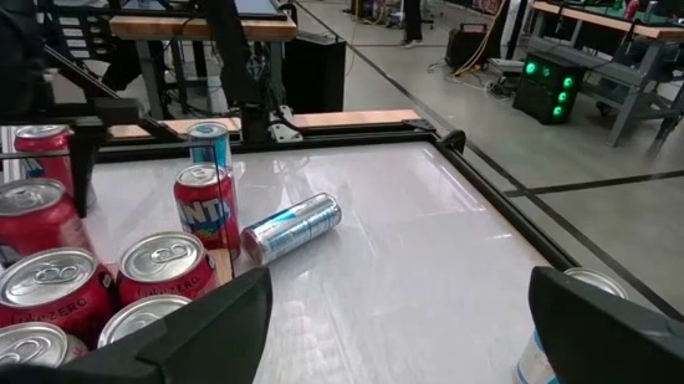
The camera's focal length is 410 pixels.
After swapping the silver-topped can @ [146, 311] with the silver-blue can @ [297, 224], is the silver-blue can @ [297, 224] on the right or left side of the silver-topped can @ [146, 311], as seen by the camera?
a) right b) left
b
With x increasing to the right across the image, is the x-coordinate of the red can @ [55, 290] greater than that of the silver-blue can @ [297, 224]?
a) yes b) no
b
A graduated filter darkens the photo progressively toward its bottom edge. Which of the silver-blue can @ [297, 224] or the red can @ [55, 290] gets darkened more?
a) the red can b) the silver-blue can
a
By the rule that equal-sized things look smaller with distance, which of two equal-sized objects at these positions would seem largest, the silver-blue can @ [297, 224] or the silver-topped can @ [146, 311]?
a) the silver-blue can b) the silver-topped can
b
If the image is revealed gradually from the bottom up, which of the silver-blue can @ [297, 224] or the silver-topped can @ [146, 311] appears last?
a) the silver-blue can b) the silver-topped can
a
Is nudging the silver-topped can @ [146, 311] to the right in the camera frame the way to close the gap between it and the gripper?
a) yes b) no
a
